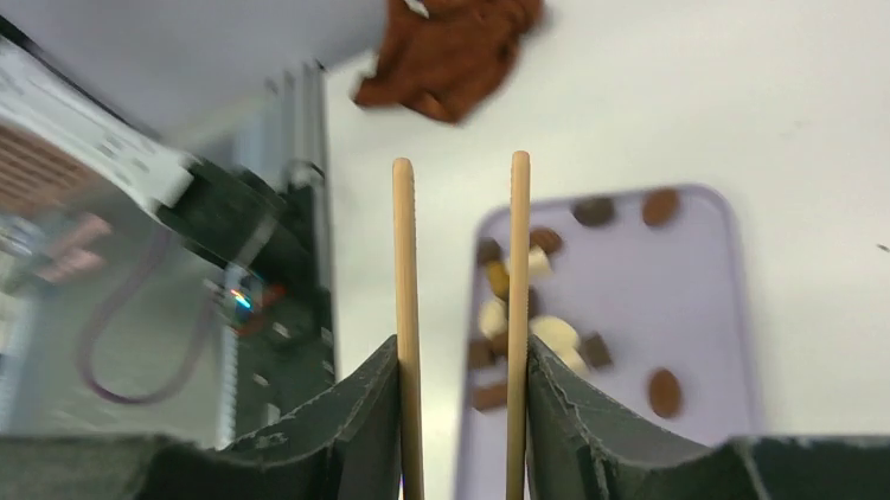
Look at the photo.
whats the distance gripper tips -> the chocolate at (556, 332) Around 10.8 in.
